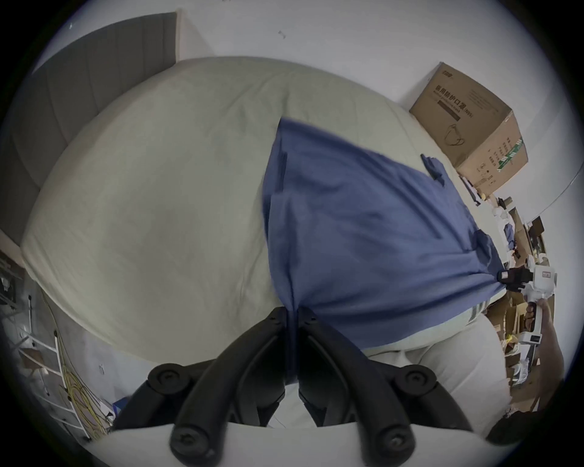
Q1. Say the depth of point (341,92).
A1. Point (341,92) sits about 47.0 centimeters away.

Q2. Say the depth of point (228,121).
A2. Point (228,121) sits about 24.5 centimeters away.

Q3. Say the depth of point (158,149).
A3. Point (158,149) sits about 19.0 centimeters away.

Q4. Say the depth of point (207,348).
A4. Point (207,348) sits about 11.8 centimeters away.

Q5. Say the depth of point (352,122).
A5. Point (352,122) sits about 34.6 centimeters away.

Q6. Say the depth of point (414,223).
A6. Point (414,223) sits about 23.6 centimeters away.

